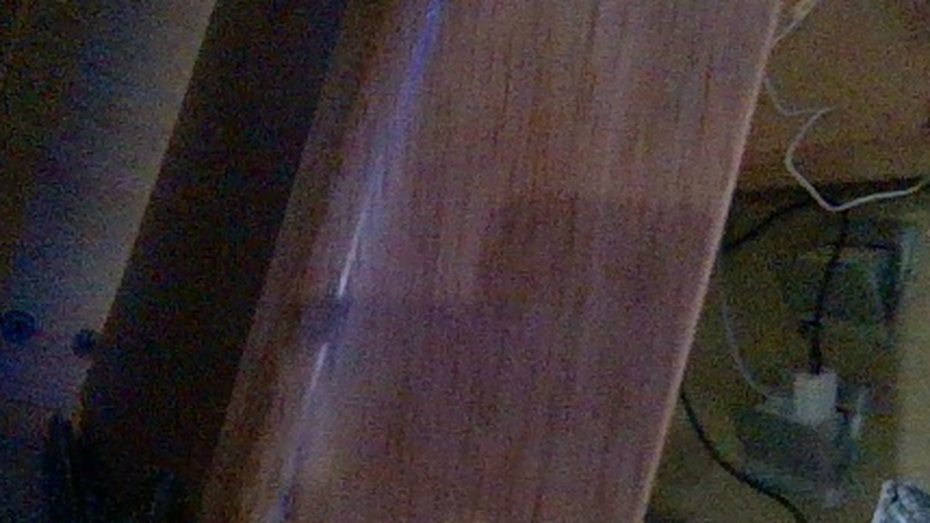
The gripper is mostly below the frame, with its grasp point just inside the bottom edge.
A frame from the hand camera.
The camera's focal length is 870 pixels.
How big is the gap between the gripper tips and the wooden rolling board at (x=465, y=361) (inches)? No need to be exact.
The wooden rolling board at (x=465, y=361) is 1 in away.
